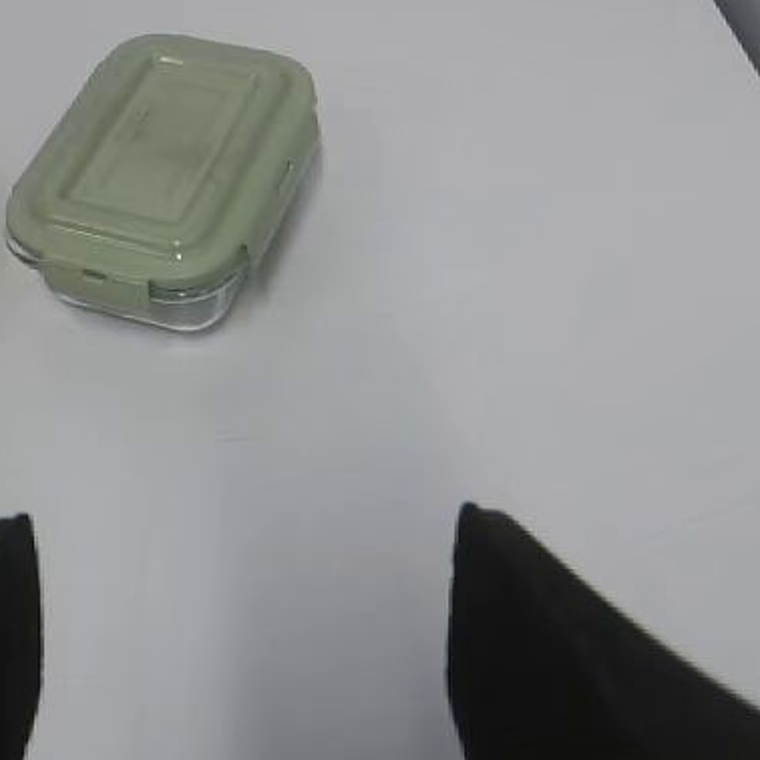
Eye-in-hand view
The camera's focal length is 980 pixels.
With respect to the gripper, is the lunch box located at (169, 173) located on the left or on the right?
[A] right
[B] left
[B]
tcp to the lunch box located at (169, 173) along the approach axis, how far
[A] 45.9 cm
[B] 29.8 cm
[B]
